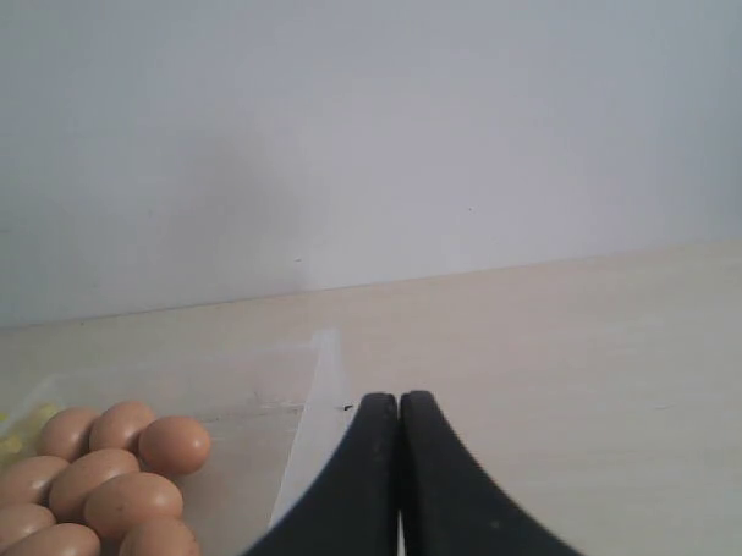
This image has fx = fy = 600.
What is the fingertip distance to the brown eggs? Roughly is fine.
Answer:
13 in
